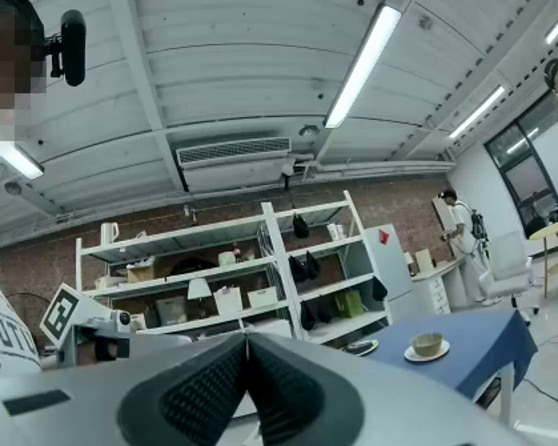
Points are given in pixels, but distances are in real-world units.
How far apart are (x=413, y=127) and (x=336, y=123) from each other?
6.196 feet

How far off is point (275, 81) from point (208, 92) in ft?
2.035

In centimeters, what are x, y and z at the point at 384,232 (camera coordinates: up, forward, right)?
(-9.9, 226.3, 123.4)

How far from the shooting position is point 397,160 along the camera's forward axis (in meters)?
3.556

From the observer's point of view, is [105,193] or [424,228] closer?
[105,193]

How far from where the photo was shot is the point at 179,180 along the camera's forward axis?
2.230 metres

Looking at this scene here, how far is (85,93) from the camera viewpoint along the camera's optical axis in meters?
1.019

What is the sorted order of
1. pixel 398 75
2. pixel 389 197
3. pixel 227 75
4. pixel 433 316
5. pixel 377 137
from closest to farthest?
pixel 433 316 < pixel 227 75 < pixel 398 75 < pixel 377 137 < pixel 389 197

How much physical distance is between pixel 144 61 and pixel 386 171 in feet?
11.769

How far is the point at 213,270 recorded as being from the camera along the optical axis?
1635mm

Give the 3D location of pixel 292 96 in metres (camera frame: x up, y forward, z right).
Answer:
(1.300, 1.905, 0.162)

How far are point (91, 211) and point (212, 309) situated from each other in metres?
2.013

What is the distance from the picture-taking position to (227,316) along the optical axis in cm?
155.3

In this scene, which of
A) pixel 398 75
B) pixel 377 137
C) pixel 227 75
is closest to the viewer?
pixel 227 75

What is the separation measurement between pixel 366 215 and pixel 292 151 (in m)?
1.494

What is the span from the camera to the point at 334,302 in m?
2.353

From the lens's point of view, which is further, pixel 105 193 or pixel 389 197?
pixel 389 197

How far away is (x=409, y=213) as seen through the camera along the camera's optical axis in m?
3.319

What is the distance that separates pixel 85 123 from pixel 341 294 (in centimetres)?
310.9

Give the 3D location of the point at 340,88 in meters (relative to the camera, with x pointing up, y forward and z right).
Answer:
(1.143, 1.544, 0.544)

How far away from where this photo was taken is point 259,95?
1773 mm

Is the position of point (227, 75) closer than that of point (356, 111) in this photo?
Yes

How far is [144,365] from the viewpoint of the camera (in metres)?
0.060
